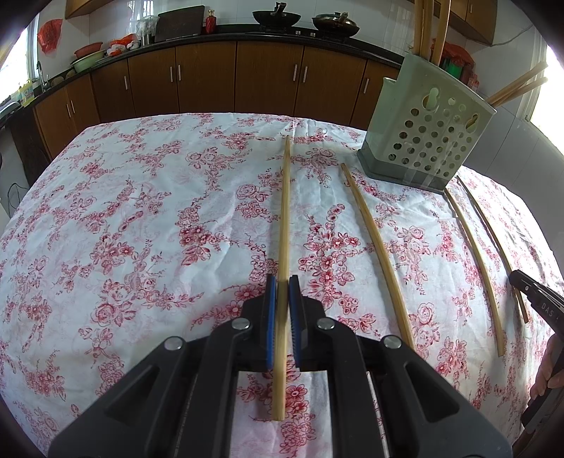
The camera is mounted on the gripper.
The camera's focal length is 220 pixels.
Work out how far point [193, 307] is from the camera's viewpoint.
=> Approx. 11.5 cm.
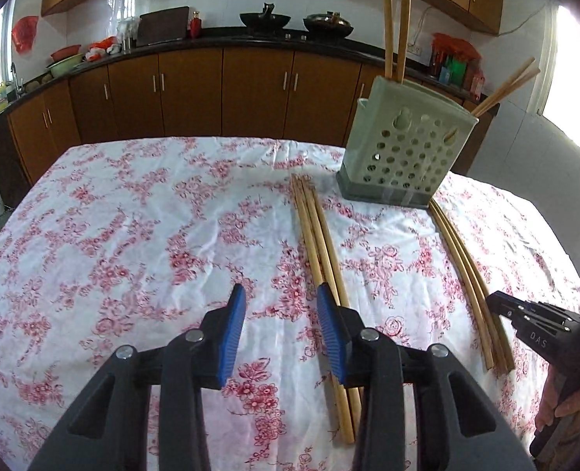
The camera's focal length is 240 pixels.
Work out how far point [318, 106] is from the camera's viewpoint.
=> Approx. 124.3 cm.
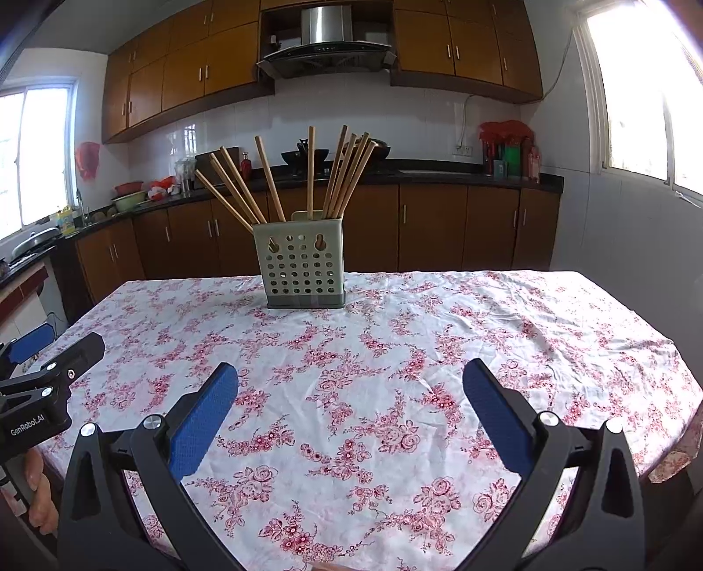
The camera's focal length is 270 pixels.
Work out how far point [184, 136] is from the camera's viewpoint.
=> Approx. 178.5 cm.
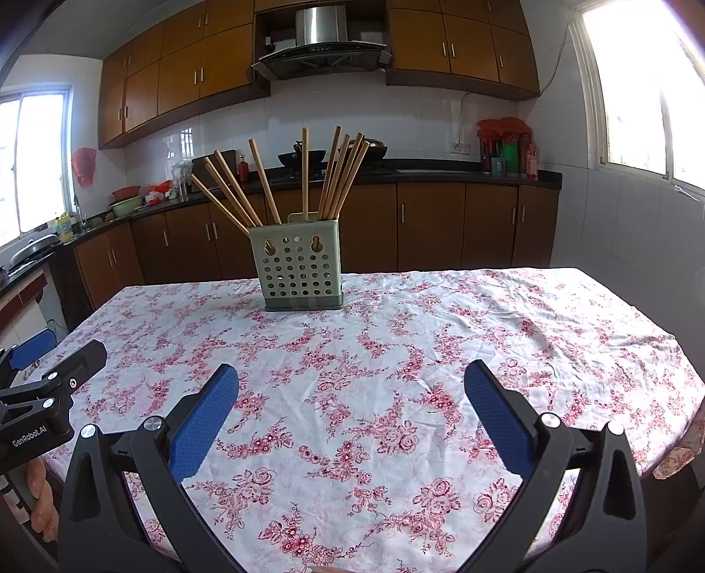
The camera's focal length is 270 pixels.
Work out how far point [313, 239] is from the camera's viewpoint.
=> Approx. 38.2 cm.
